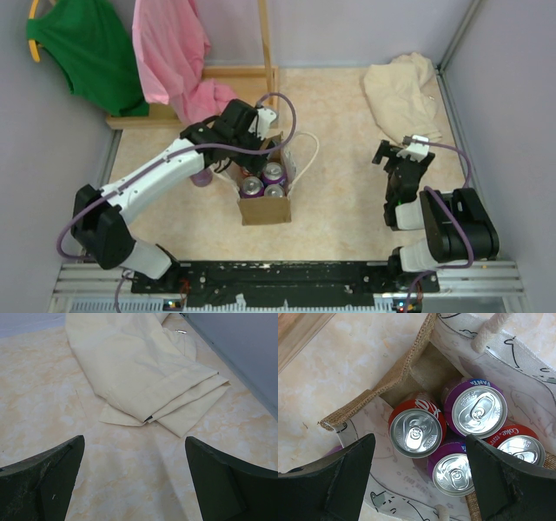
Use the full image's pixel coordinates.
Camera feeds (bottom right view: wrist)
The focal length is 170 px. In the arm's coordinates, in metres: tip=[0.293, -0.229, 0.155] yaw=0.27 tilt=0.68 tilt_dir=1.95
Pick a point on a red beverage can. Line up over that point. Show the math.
Red beverage can: at (417, 432)
Spot straight below the gripper: (422, 431)
Offset right in the picture ≈ -0.005 m
Offset up in the picture ≈ -0.001 m
Picture right, in the arm's axes = (cos(yaw), sin(yaw)) = (cos(0.27), sin(0.27)) = (0.964, 0.267)
Picture up, in the arm's axes = (-sin(yaw), cos(yaw)) = (-0.267, 0.964)
Move = offset right × picture right + offset up × picture up = -0.005 × (0.964, 0.267) + (-0.001) × (-0.267, 0.964) = (-0.005, -0.002) m
New position = tip + move = (0.293, -0.229) + (-0.005, -0.002) = (0.288, -0.231) m
Length of the move = √((-0.005)² + (-0.002)²) = 0.005 m
Lined up before moving (within 0.02 m)? 0.005 < 0.02, so yes
